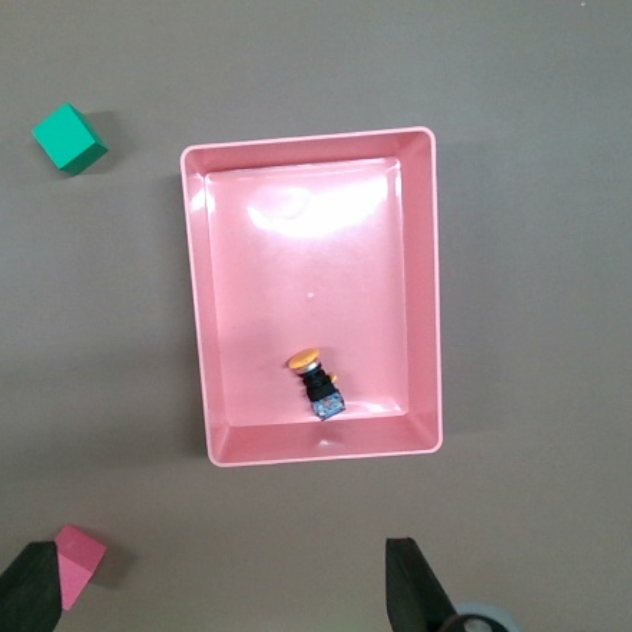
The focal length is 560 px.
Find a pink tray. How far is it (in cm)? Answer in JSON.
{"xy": [311, 230], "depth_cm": 62.8}
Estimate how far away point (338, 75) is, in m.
0.597
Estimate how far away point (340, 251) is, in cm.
63.1
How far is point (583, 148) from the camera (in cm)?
60.3
